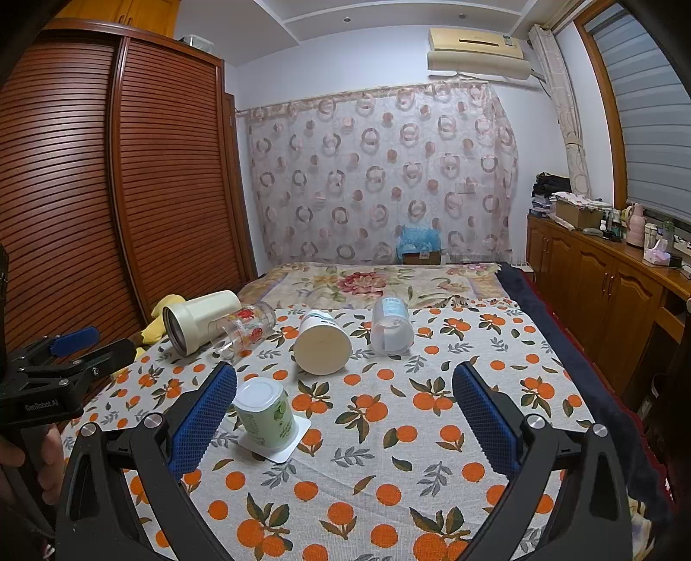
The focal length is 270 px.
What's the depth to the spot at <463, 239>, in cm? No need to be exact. About 204 cm from the camera.
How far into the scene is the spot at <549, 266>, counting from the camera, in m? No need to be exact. Estimated at 1.54 m.
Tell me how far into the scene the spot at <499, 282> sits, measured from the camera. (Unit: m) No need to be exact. I'd estimate 1.19 m.
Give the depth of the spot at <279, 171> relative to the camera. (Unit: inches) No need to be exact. Approximately 86 in.
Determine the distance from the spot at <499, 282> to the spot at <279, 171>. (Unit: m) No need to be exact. They're about 1.97 m apart.
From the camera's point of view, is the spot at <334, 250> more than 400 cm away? No.
